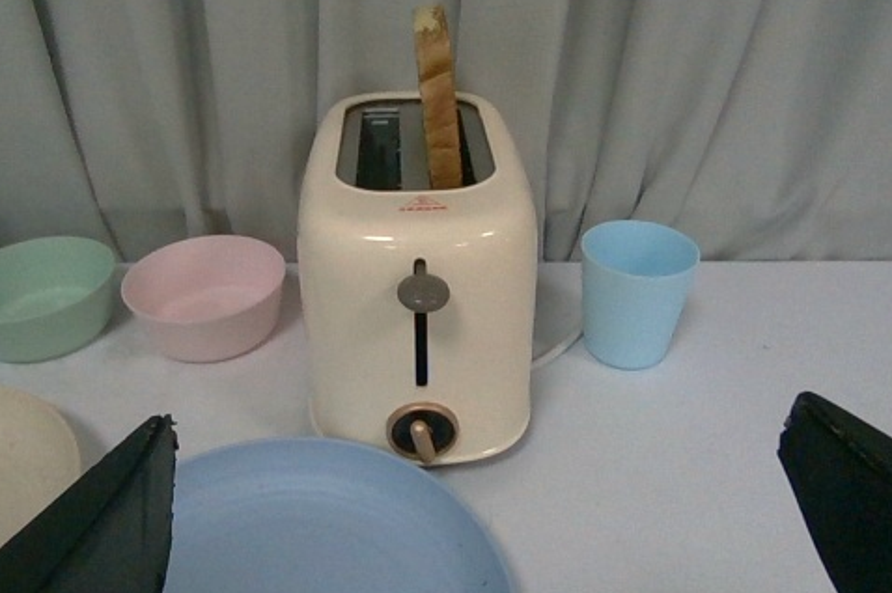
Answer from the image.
lateral correction for the light blue cup seen at [618, 308]	Right
measured fingertip distance to the blue plate seen at [327, 565]	30.8 cm
end effector to the light blue cup seen at [618, 308] axial	32.5 cm
